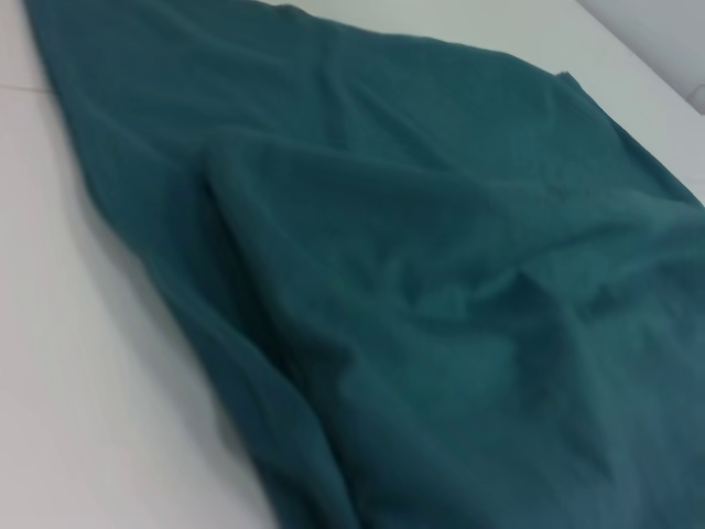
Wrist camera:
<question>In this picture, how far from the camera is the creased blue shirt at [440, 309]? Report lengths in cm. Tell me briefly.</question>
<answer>It's about 32.2 centimetres away.</answer>
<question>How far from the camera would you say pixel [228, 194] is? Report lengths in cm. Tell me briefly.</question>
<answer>30.1 centimetres from the camera.</answer>
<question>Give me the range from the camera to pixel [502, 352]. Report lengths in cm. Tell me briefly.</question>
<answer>Somewhere near 31.6 centimetres.</answer>
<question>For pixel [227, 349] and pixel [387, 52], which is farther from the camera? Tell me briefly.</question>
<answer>The farther one is pixel [387, 52].</answer>
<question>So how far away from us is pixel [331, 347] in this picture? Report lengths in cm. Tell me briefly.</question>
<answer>The camera is 25.7 centimetres from pixel [331, 347].</answer>
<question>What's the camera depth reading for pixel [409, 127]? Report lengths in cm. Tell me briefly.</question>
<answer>Roughly 44.6 centimetres from the viewpoint.</answer>
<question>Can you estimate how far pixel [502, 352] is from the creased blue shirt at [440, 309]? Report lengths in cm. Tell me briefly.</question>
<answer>My estimate is 3.5 centimetres.</answer>
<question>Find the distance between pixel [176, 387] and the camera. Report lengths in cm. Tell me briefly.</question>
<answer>I'd estimate 22.9 centimetres.</answer>
